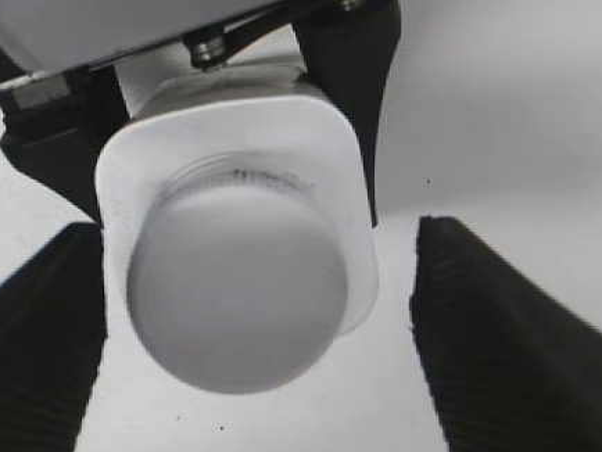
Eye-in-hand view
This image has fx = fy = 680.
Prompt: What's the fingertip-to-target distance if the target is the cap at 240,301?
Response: The gap is 0.006 meters.

